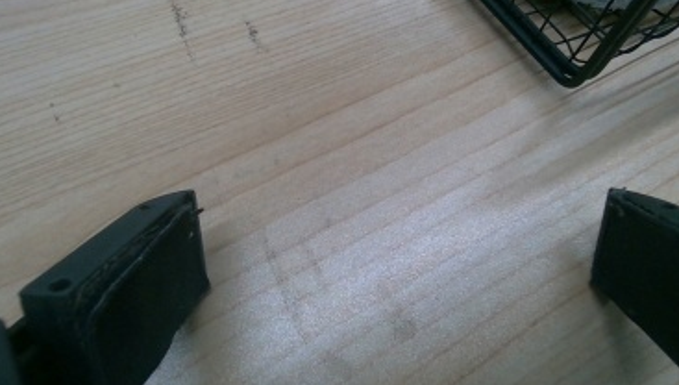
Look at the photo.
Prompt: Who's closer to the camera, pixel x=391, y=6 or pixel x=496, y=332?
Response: pixel x=496, y=332

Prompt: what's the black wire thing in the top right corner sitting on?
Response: it's sitting on a light wooden surface.

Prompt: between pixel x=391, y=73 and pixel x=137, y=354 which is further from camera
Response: pixel x=391, y=73

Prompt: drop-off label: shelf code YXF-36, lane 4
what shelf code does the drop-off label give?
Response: shelf code YXF-36

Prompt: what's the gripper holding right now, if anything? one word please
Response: nothing

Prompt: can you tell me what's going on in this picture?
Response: it's a close view of a pale wooden surface with visible grain and a few dark scuff marks. two black gripper fingers come in from the left and right with an open gap between them. part of a black wire basket with something greyish in it shows at the top right.

